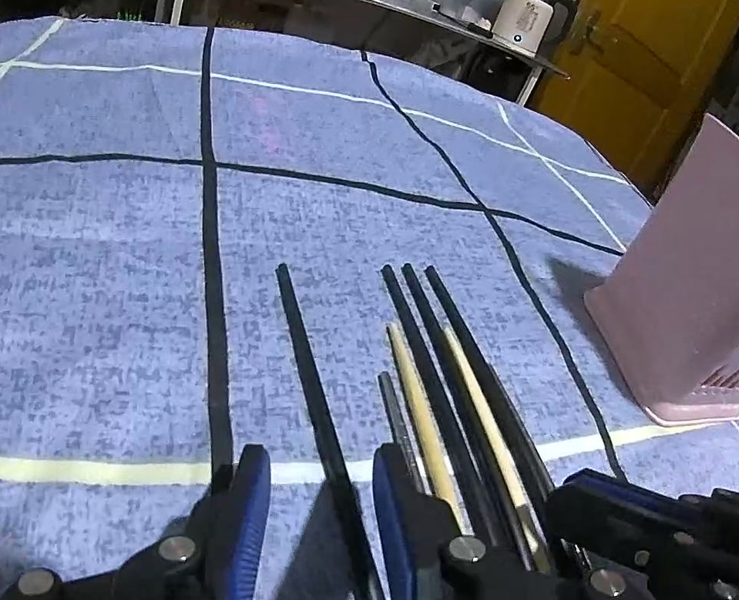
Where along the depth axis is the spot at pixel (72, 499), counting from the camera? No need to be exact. 10 cm
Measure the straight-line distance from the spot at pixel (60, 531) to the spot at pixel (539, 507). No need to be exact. 15 cm
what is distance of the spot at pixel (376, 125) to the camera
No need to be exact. 34 cm
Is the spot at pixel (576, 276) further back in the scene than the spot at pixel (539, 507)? Yes
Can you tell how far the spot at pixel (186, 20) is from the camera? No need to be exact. 112 cm
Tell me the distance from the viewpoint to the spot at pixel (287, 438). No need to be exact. 14 cm
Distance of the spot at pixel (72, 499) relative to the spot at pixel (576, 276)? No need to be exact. 29 cm
